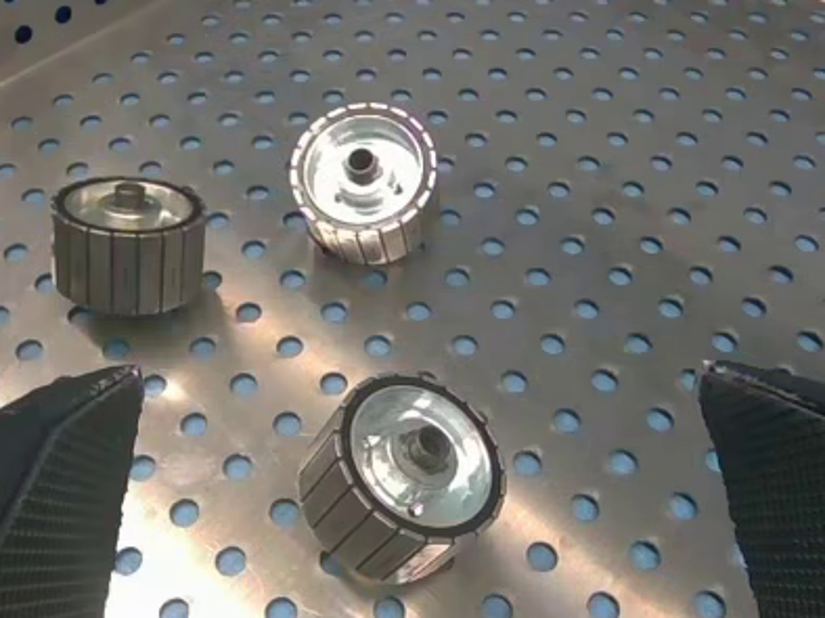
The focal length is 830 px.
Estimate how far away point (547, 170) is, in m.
0.281
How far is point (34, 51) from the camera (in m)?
0.305
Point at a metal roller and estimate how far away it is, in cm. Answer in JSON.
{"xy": [126, 237], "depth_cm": 21.1}
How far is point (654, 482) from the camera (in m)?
0.207
